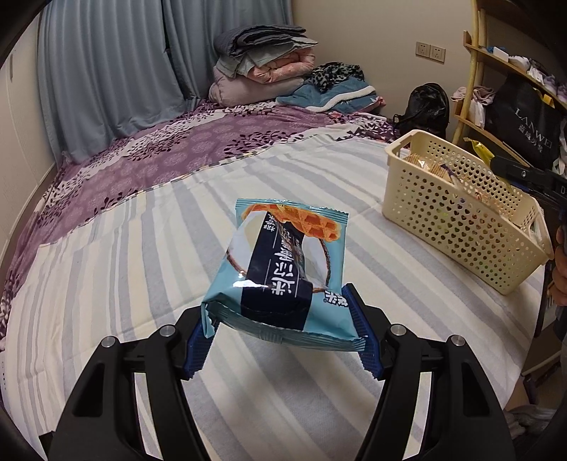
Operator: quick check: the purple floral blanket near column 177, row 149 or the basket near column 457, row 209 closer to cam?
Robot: The basket.
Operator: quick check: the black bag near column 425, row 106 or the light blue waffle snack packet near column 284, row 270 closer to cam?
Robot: The light blue waffle snack packet.
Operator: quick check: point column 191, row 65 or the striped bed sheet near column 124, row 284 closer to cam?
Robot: The striped bed sheet near column 124, row 284.
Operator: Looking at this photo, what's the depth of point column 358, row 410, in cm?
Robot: 13 centimeters.
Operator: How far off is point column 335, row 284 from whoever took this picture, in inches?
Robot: 4 inches.
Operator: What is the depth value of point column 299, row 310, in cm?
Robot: 8 centimeters.
